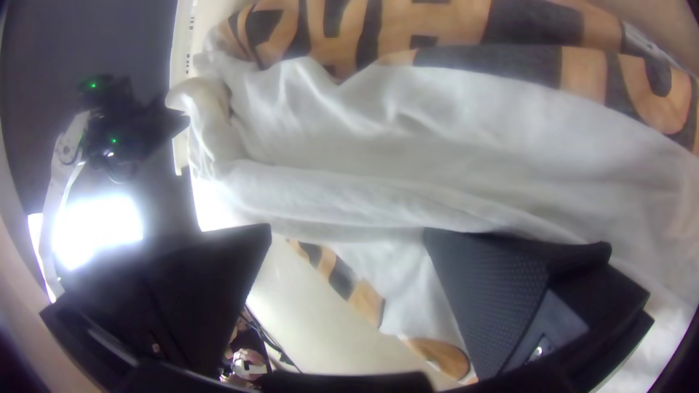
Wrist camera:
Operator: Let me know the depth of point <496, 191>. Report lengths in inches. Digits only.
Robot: 2.9
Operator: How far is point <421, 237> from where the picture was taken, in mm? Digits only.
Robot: 102
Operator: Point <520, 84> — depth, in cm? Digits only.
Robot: 6.7
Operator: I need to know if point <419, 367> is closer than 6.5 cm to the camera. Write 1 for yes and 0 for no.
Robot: 0
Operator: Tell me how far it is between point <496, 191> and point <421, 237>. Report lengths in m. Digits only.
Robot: 0.040
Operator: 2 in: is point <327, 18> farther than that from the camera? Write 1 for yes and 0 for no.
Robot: 1
